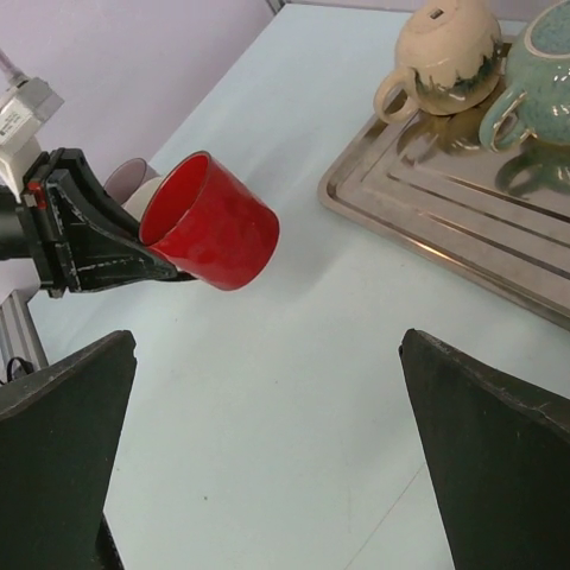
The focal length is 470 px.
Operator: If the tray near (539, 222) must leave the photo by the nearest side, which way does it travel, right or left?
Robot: right
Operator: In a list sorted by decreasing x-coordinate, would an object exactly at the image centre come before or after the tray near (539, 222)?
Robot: after
